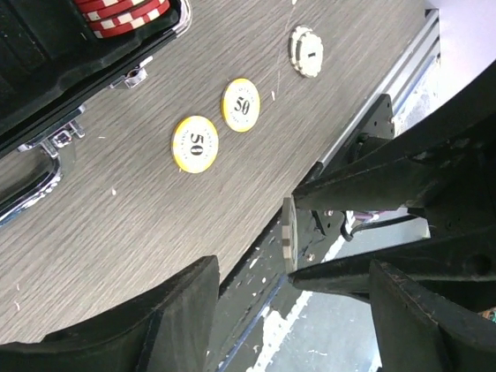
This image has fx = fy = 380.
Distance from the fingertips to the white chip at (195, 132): 0.154 m.
